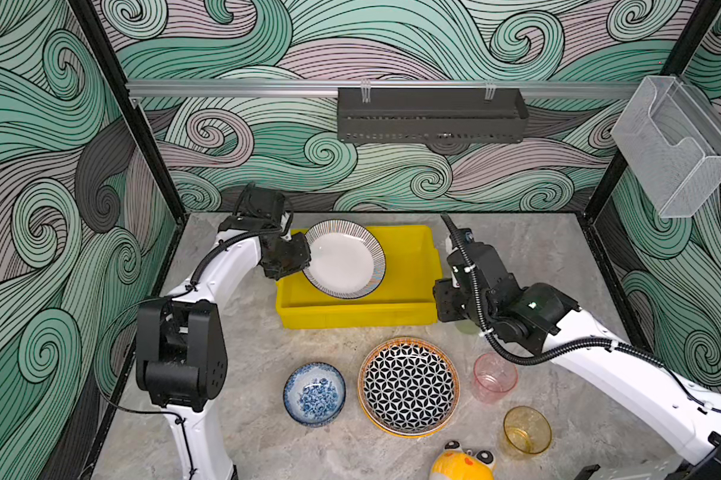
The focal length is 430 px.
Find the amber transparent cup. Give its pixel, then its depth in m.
(526, 432), 0.837 m
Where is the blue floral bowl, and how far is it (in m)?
(315, 394), 0.855 m
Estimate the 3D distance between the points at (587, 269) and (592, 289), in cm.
7.1
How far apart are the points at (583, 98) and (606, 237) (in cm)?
41.6
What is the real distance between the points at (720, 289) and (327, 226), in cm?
80.2
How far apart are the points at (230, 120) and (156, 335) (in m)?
0.69
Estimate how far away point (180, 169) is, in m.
1.16
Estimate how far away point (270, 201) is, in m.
0.77
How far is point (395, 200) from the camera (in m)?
1.24
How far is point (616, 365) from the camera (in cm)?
47.3
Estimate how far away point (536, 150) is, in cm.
111.0
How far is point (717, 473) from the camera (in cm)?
39.5
